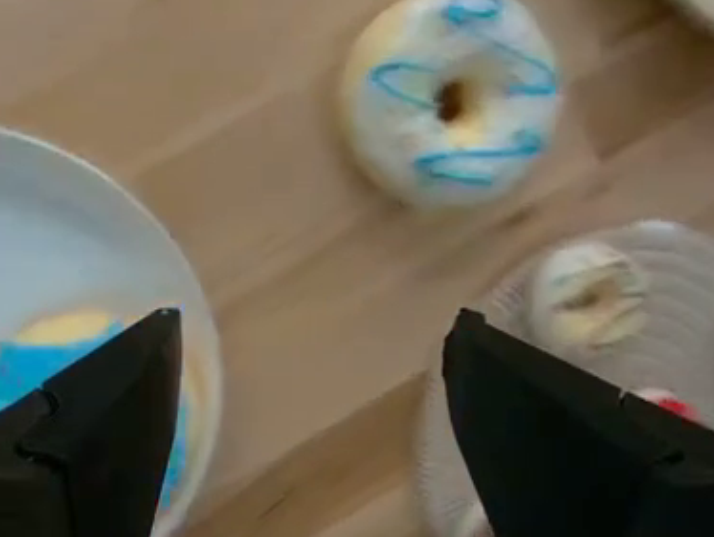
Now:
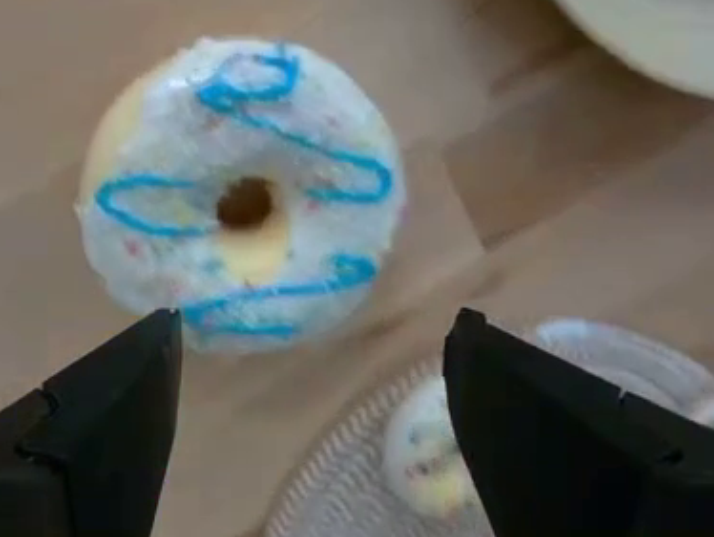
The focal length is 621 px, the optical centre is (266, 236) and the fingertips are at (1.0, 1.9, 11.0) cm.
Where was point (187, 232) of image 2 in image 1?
[425, 104]
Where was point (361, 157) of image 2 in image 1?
[540, 62]
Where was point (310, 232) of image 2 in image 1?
[503, 113]
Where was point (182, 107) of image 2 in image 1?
[432, 19]
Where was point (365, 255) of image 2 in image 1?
[538, 132]
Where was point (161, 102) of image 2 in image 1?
[419, 14]
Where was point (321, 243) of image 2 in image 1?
[510, 121]
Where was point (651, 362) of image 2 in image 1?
out of view
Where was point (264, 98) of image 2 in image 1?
[483, 17]
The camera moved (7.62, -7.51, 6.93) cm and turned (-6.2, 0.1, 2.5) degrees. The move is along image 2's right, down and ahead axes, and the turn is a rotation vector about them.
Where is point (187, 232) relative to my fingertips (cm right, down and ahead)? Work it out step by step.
In image 1: (425, 104)
Lens distortion: small
Corrected for the turn = (425, 104) rotated by (6.2, -0.1, -2.5) degrees = (421, 25)
Shift in x = 421 − 187 = 234 px
Pixels from centre = 421 − 266 = 155 px
Depth = (focal length × move right − pixels from centre × move ahead) / shift = (621 × 7.62 − 155 × 6.93) / 234 = (4732.02 − 1074.15) / 234 = 3657.87 / 234 = 15.6 cm
Right of the camera = (x − centre x) × depth / focal length = (187 − 266) × 15.6 / 621 = -2.0 cm
Down from the camera = (y − centre y) × depth / focal length = (232 − 236) × 15.6 / 621 = -0.1 cm
From the fingertips = (right, down, depth) − fingertips = (-2.0, -0.1, 15.6) − (1.0, 1.9, 11.0) = (-3.0, -2.0, 4.6) cm
Would closing now pinch that exact spot? no
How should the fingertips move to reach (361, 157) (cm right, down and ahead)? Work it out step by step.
In image 1: (540, 62)
Lens distortion: small
Corrected for the turn = (540, 62) rotated by (6.2, -0.1, -2.5) degrees = (540, -25)
Shift in y = -25 − 157 = -182 px
Pixels from centre = -25 − 236 = -261 px
Depth = (focal length × move down − pixels from centre × move ahead) / shift = (621 × (-7.51) − (-261) × 6.93) / (-182) = (-4663.71 − (-1808.73)) / (-182) = -2854.98 / (-182) = 15.7 cm
Right of the camera = (x − centre x) × depth / focal length = (361 − 266) × 15.7 / 621 = 2.4 cm
Down from the camera = (y − centre y) × depth / focal length = (157 − 236) × 15.7 / 621 = -2.0 cm
From the fingertips = (right, down, depth) − fingertips = (2.4, -2.0, 15.7) − (1.0, 1.9, 11.0) = (1.4, -3.9, 4.7) cm
Would closing now pinch that exact spot? no
